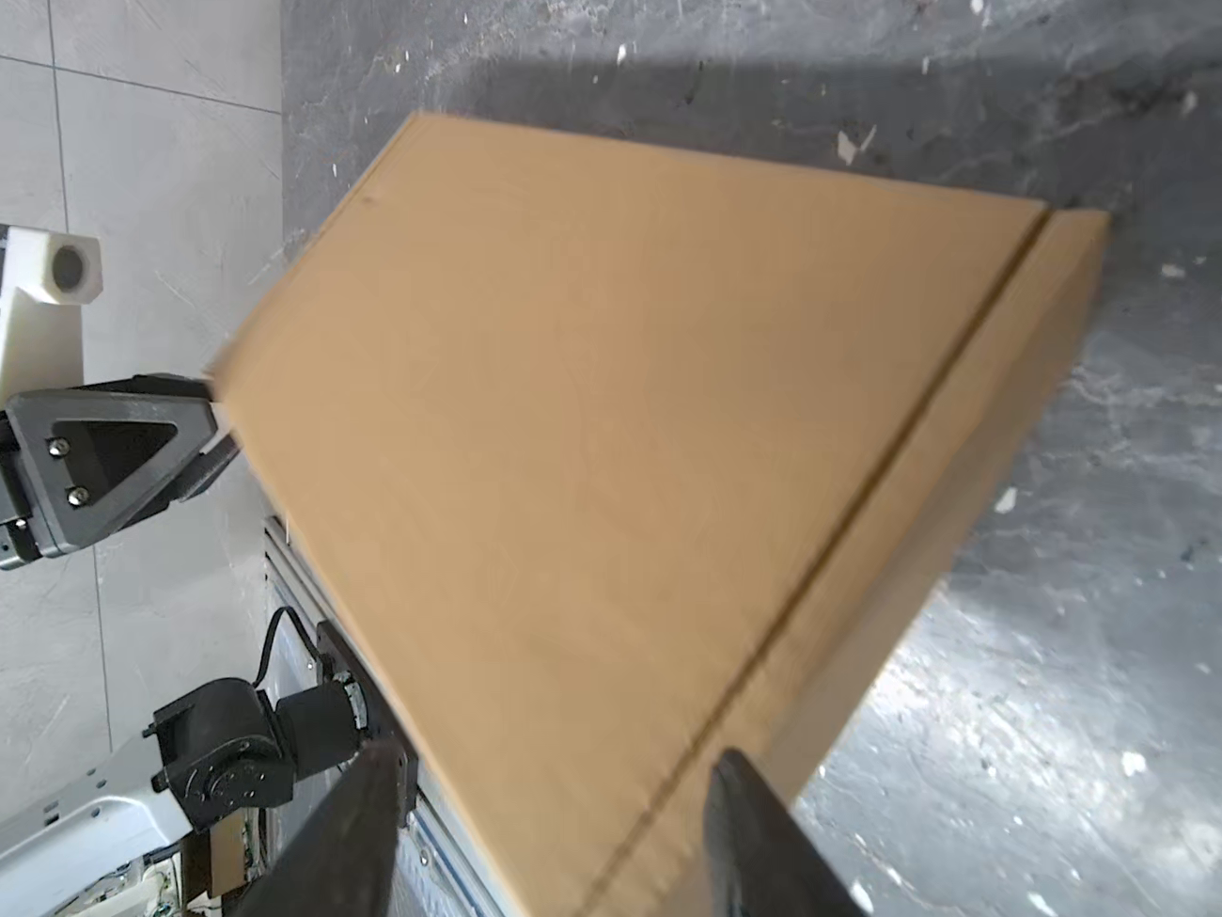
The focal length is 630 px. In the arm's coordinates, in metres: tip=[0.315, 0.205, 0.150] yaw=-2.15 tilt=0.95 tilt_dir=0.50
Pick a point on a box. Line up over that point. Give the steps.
Box: pixel (615, 436)
Going straight down, the gripper lands at: (935, 585)
Error right in the picture ≈ -0.054 m
Error up in the picture ≈ 0.040 m
Picture right, in the arm's axes = (cos(yaw), sin(yaw)) = (cos(-2.15), sin(-2.15)) = (-0.547, -0.837)
Picture up, in the arm's axes = (-sin(yaw), cos(yaw)) = (0.837, -0.547)
Move = error right * picture right + error up * picture up = -0.054 * (-0.547, -0.837) + 0.040 * (0.837, -0.547) = (0.063, 0.023) m
Target = tip + move = (0.315, 0.205) + (0.063, 0.023) = (0.378, 0.228) m
Distance to move = sqrt(0.063^2 + 0.023^2) = 0.067 m
Already lined up (within 0.02 m)? 0.067 >= 0.02, so no
